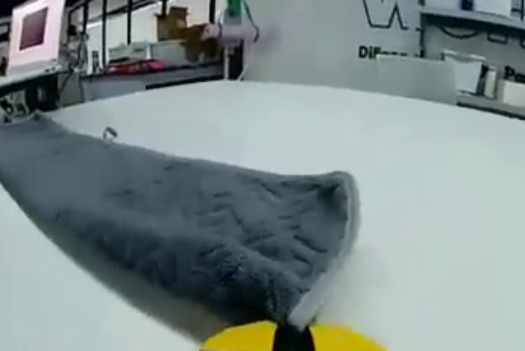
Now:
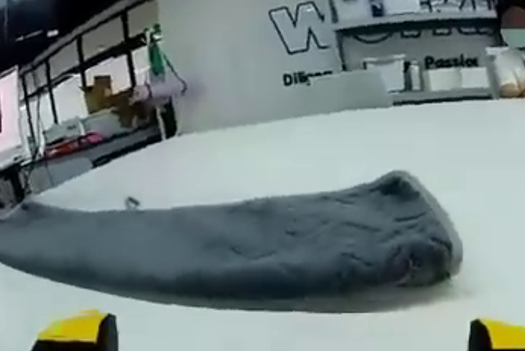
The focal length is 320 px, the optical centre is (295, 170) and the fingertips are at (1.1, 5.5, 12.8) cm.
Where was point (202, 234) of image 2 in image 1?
[120, 182]
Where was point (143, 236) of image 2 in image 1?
[84, 167]
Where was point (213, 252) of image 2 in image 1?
[111, 203]
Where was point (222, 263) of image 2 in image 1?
[101, 216]
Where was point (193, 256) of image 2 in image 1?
[94, 200]
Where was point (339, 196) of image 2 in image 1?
[269, 182]
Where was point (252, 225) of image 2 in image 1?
[166, 188]
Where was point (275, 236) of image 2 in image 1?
[172, 206]
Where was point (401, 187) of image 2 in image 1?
[335, 195]
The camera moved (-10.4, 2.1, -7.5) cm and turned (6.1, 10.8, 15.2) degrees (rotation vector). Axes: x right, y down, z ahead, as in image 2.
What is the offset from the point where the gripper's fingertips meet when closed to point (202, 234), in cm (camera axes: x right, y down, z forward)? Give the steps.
Same point in image 1: (120, 182)
Lens distortion: too large to triangulate
Depth by eye ≈ 30.6 cm
Right of the camera ≈ -9.2 cm
Down from the camera ≈ 6.4 cm
Offset = (right, down, depth) - fingertips = (-9.2, 6.4, 30.6) - (1.1, 5.5, 12.8) = (-10.3, 0.9, 17.8) cm
Would closing now pinch that exact spot? no
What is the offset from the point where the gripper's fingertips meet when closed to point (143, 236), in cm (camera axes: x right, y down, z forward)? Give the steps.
Same point in image 1: (84, 167)
Lens distortion: too large to triangulate
Depth by eye ≈ 31.7 cm
Right of the camera ≈ -16.6 cm
Down from the camera ≈ 7.1 cm
Offset = (right, down, depth) - fingertips = (-16.6, 7.1, 31.7) - (1.1, 5.5, 12.8) = (-17.7, 1.6, 18.9) cm
Would closing now pinch that exact spot? no
